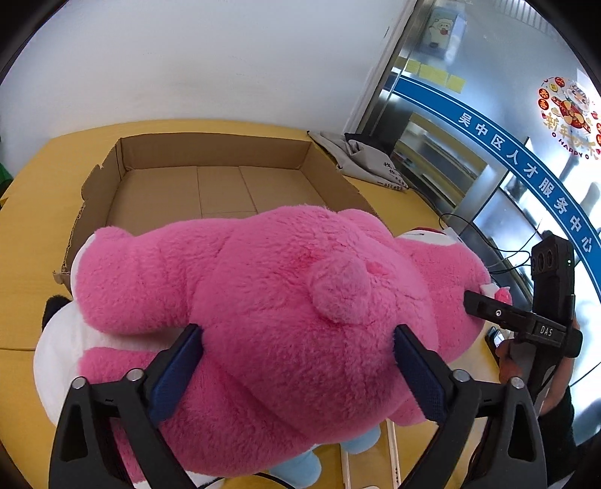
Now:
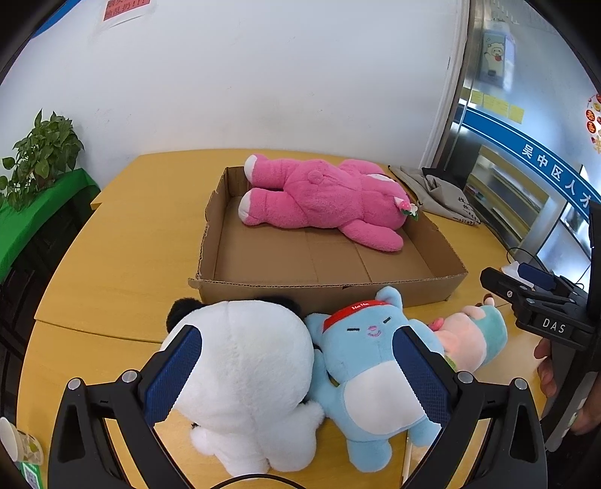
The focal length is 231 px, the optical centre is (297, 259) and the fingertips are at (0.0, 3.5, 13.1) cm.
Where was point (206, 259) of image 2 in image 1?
[77, 244]
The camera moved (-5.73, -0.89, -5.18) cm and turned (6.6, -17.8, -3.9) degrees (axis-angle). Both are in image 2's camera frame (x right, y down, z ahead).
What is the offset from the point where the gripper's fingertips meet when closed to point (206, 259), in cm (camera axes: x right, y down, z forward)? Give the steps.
Match in image 1: (77, 244)
Lens distortion: too large to triangulate
Depth by eye ≈ 30.5 cm
Right of the camera ≈ -12.8 cm
Down from the camera ≈ 0.1 cm
From the fingertips = (right, down, depth) - fingertips = (-12.8, 0.1, 30.5) - (0.0, 3.5, 13.1) = (-12.8, -3.4, 17.4) cm
Between the fingers? no
